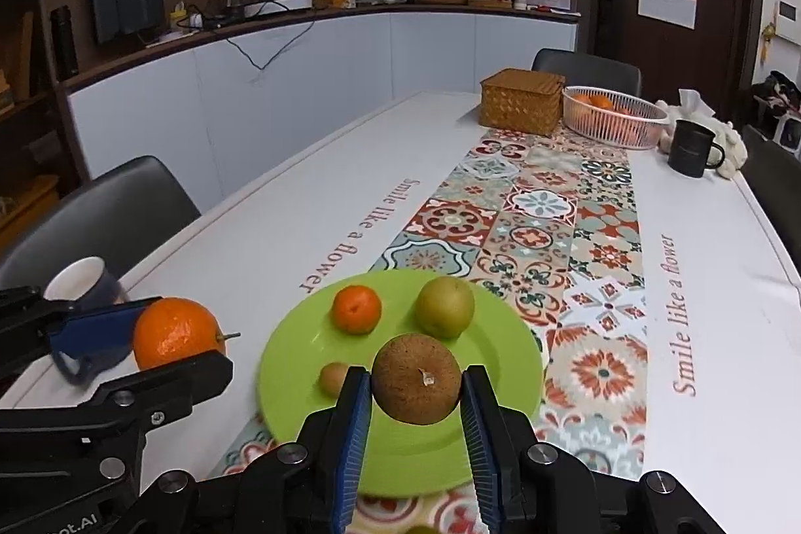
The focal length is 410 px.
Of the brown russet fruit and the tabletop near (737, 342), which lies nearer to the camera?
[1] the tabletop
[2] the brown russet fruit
2
